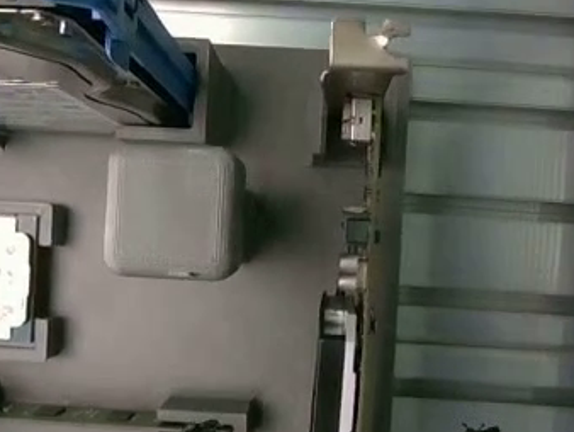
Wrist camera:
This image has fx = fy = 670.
1. What depth does the camera see the surface at (226, 67) at? [centimeters] Digits only.
28.9
2. Find the depth of the surface at (223, 53). [centimeters] Digits only.
29.0
3. Compare the depth of the surface at (371, 138) and the surface at (175, 417). Which is farther?
surface at (175, 417)
4. Compute the depth of the surface at (495, 409) in camera coordinates. [centimeters] Digits only.
28.4
5. Tell me if the surface at (462, 373) is nearer to the camera than 40 cm. Yes or no?
yes
6. How far away does the surface at (408, 335) sit from the point where this was shot? [centimeters] Digits only.
28.7
7. From the surface at (371, 138), how far is the surface at (223, 53)? [centimeters] Digits only.
11.0
